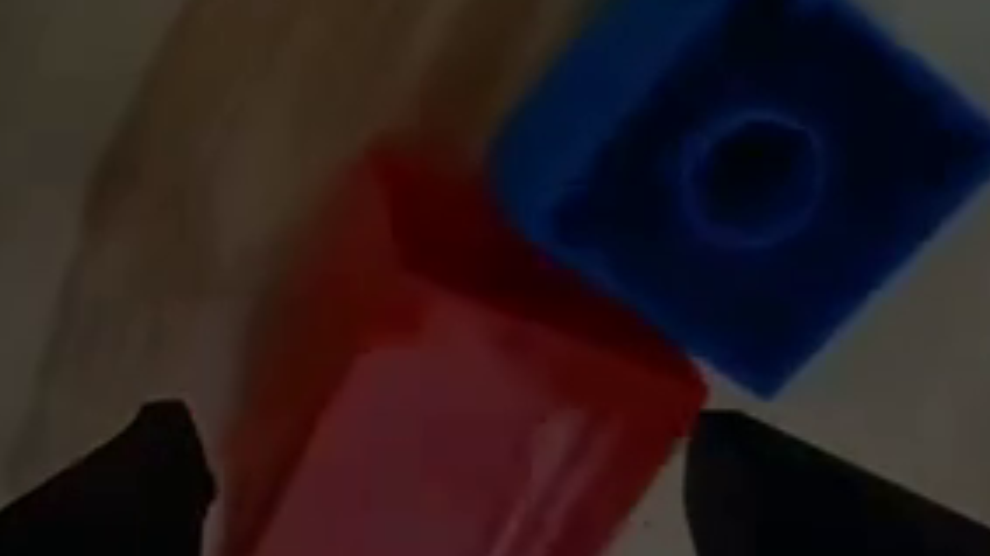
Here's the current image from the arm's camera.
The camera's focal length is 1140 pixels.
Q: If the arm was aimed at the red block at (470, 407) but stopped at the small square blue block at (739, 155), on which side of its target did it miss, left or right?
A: right
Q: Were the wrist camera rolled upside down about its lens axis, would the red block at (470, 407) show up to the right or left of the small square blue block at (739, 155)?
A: right
